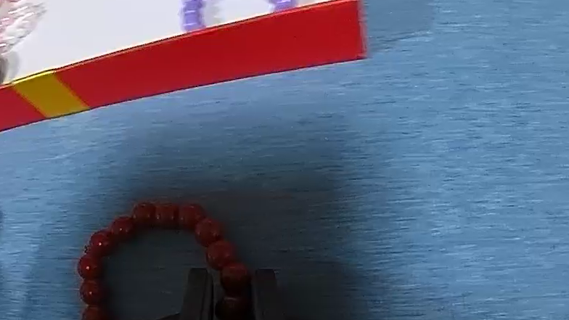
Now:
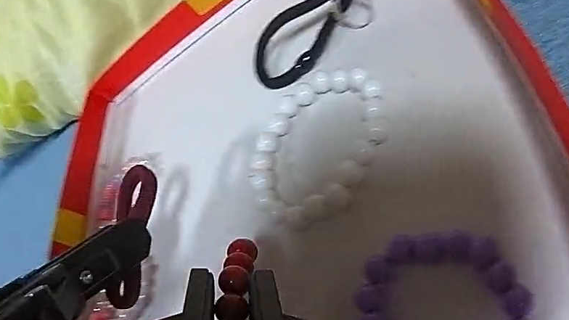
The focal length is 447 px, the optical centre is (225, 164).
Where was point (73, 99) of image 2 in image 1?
out of view
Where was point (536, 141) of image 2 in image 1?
out of view
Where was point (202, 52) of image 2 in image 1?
out of view
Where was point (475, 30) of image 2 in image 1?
out of view
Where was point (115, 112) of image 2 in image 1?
out of view
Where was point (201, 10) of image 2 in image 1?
out of view
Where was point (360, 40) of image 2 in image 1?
out of view
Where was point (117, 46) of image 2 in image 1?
out of view
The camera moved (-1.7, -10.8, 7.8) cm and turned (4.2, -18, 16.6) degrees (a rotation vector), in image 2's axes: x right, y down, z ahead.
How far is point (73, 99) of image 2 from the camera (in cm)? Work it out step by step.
Same point in image 1: out of view, so can't triangulate
Depth by eye ≈ 36.9 cm
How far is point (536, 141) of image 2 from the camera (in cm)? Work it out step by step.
Same point in image 1: out of view, so can't triangulate
Depth by eye ≈ 11.6 cm
